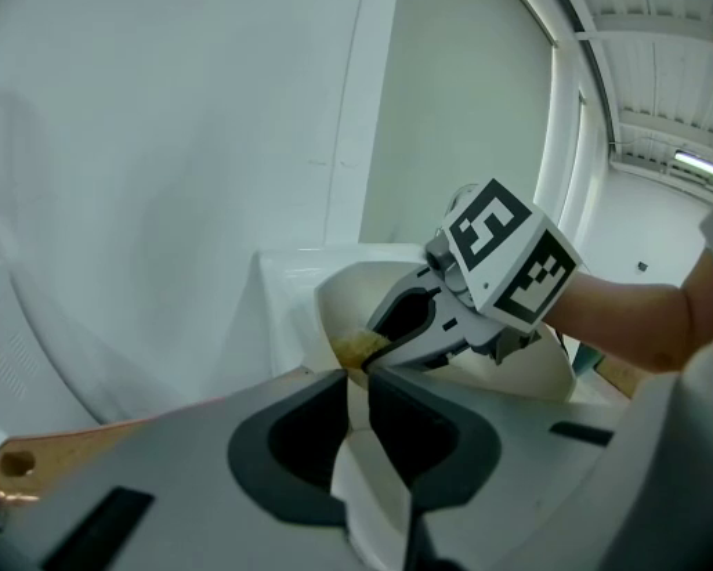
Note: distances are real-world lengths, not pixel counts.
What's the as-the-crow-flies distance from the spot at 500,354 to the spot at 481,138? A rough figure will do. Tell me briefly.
Roughly 1052 mm.
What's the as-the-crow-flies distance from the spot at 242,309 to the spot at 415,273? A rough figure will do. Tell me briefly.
Roughly 457 mm.
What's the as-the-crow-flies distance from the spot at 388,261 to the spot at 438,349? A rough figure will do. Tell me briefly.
Roughly 231 mm.
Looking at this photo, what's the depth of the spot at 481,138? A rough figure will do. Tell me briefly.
Somewhere near 739 mm.
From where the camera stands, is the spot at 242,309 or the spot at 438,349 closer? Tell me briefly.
The spot at 438,349 is closest.
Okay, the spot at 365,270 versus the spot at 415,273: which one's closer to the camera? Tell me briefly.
The spot at 415,273.
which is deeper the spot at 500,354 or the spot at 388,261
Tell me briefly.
The spot at 388,261 is farther.
